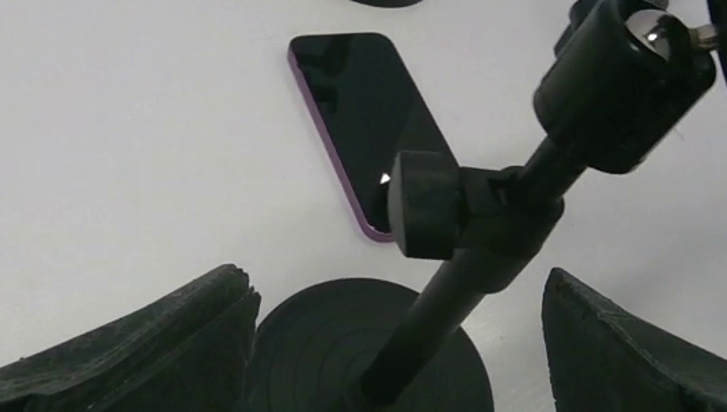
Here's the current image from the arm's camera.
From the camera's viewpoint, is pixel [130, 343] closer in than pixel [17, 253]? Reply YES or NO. YES
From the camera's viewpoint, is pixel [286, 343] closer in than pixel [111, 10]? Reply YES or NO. YES
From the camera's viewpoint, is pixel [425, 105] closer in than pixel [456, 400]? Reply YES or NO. NO
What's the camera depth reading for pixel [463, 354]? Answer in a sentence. That's 0.281 metres.
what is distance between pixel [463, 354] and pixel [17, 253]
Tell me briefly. Roughly 0.199 metres in a straight line.
